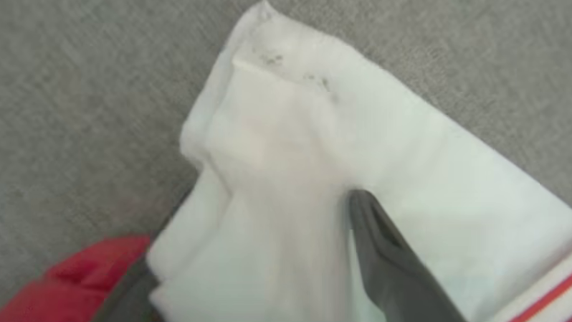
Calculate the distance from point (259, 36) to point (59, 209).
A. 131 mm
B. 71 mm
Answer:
B
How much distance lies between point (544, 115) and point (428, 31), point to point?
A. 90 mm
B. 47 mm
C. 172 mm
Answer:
B
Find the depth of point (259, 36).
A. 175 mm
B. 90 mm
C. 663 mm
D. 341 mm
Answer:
B
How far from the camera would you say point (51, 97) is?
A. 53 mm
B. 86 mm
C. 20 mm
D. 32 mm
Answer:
B
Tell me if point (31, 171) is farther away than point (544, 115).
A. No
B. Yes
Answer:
A
